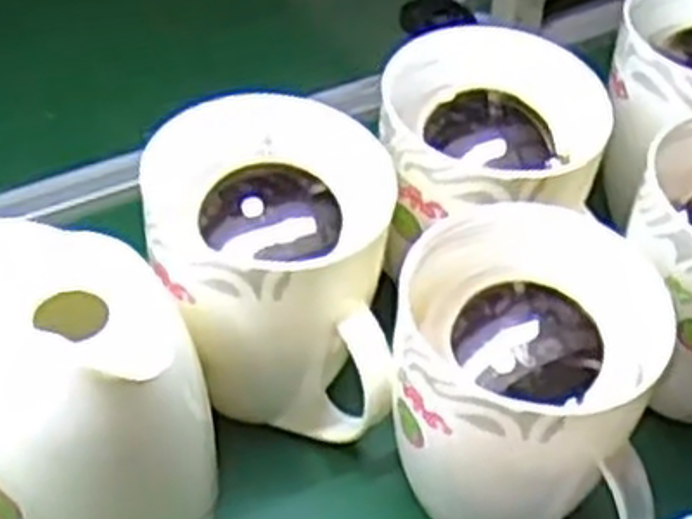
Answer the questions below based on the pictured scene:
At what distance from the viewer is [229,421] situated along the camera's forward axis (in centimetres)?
79.9

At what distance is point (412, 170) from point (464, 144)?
5.8 cm

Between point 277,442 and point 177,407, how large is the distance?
0.159m

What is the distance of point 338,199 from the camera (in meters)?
0.741

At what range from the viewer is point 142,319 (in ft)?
2.113

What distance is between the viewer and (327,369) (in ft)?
2.605

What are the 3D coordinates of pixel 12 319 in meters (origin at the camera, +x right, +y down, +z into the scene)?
(-0.179, 0.032, 0.636)

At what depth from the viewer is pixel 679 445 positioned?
821 millimetres

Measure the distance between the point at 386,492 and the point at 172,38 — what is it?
0.540m

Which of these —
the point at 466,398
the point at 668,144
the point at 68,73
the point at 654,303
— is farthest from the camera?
the point at 68,73

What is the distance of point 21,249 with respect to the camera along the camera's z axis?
661mm

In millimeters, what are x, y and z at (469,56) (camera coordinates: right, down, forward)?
(85, -139, 804)

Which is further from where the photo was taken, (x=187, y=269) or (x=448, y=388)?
(x=187, y=269)

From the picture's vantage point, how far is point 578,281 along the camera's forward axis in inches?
27.00

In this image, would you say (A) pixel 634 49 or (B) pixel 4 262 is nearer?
(B) pixel 4 262

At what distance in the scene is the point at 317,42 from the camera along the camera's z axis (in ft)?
3.729

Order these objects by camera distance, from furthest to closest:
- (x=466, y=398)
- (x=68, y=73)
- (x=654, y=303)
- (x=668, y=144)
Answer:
(x=68, y=73) > (x=668, y=144) > (x=654, y=303) > (x=466, y=398)

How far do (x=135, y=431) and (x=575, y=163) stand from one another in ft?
1.089

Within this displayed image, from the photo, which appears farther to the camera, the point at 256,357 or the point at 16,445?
the point at 256,357

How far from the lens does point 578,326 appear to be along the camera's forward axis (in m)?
0.674

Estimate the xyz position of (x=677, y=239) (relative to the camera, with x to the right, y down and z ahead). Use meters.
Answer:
(0.199, -0.012, 0.699)

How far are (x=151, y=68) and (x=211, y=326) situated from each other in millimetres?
469

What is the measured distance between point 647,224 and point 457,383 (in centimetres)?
18.9
